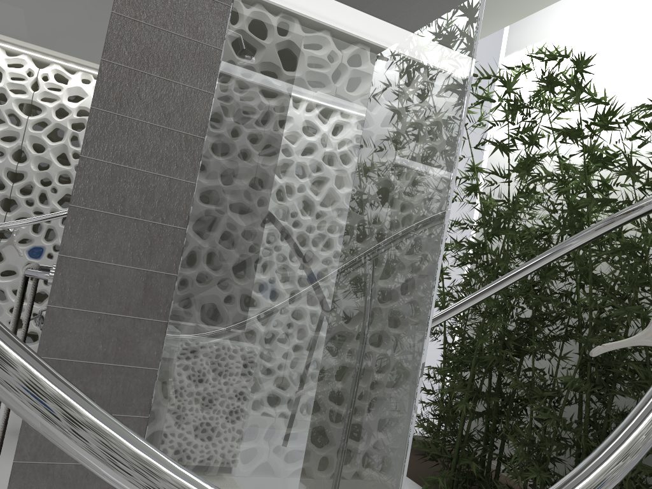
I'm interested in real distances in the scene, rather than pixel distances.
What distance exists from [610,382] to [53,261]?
5.08 m

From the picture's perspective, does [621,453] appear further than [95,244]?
No

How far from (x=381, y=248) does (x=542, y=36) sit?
5.18 meters

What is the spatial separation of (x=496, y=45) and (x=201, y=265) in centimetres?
1069

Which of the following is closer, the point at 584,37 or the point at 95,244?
the point at 95,244

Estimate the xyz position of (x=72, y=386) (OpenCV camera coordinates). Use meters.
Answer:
(-0.29, 0.16, 0.64)

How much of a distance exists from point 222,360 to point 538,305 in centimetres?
334

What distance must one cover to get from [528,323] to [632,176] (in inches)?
58.0

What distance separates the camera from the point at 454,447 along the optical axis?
469 cm

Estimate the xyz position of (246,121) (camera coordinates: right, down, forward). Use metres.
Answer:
(-0.24, -0.36, 1.68)

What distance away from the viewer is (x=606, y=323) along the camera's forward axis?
12.7ft

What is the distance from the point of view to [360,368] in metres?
1.84

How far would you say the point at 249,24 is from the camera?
1.68 m

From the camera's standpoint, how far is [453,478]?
14.3 ft

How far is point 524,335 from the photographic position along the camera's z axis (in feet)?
15.2

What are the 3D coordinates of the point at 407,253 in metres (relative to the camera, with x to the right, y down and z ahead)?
(0.28, 0.03, 1.92)

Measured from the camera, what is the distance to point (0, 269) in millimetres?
5495

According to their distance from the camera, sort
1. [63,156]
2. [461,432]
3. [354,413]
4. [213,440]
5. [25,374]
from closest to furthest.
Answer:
[25,374]
[213,440]
[354,413]
[461,432]
[63,156]

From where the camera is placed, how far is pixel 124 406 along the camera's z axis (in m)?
1.54

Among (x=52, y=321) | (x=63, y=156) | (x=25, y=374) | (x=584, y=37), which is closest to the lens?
(x=25, y=374)

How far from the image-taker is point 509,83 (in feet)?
14.7

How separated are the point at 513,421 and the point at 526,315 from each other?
109 centimetres

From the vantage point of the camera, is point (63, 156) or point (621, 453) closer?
point (621, 453)
